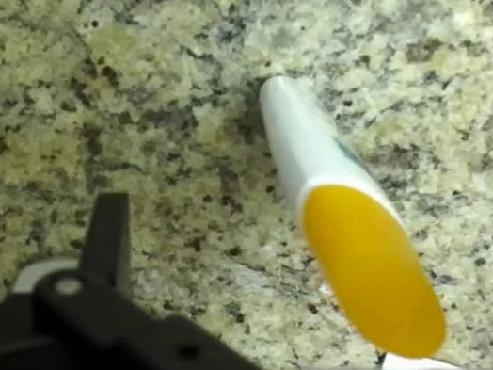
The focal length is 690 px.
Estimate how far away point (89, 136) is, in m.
0.259
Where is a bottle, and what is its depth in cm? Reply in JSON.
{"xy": [349, 224], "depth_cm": 16.2}
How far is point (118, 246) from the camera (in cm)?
13.1
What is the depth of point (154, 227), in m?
0.275
